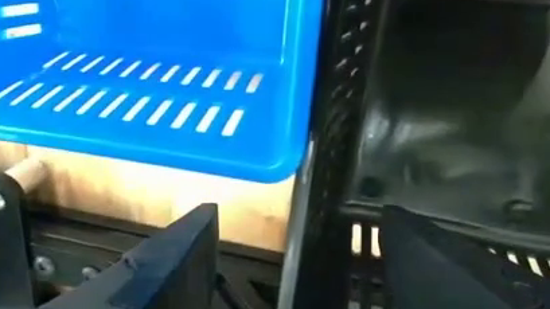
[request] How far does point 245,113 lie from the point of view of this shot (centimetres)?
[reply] 13.3 cm
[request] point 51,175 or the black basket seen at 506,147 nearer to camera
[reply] The black basket seen at 506,147
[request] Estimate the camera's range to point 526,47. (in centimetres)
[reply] 14.4 cm
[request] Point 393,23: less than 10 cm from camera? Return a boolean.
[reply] False
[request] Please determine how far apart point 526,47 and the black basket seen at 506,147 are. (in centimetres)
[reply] 3.6 cm
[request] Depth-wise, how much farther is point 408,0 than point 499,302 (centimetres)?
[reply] 8.1 cm
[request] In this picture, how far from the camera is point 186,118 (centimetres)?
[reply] 13.1 cm
